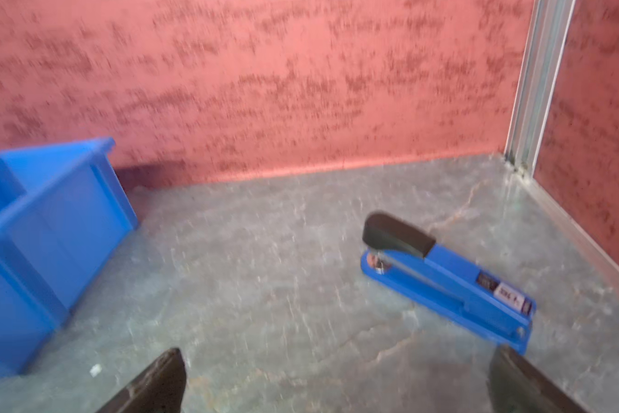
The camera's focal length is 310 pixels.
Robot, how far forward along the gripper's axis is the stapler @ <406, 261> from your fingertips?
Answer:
15.4 cm
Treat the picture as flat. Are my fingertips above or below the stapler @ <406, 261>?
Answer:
below
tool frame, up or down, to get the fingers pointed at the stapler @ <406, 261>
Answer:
down
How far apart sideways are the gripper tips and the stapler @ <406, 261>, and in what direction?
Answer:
6.3 cm to the right
